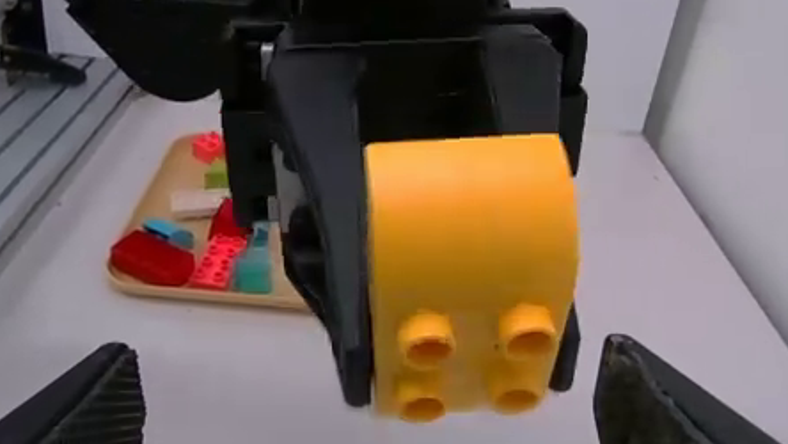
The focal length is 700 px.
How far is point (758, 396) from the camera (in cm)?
52.9
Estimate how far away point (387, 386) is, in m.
0.117
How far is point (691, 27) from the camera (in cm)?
85.7
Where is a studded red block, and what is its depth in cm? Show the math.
Pixel: (144, 256)
Opposite edges: (115, 244), (189, 276)
Apparent span = sqrt((189 - 115)**2 + (276 - 244)**2) = 81 px
Physical span ~ 6.9 cm
Distance from the camera = focal length * physical span / apparent span = 700 * 6.9 / 81 = 59.6 cm
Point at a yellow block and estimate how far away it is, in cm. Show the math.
Pixel: (472, 215)
Opposite edges: (370, 283), (576, 272)
Apparent span = sqrt((576 - 370)**2 + (283 - 272)**2) = 206 px
Physical span ~ 3.1 cm
Distance from the camera = focal length * physical span / apparent span = 700 * 3.1 / 206 = 10.5 cm
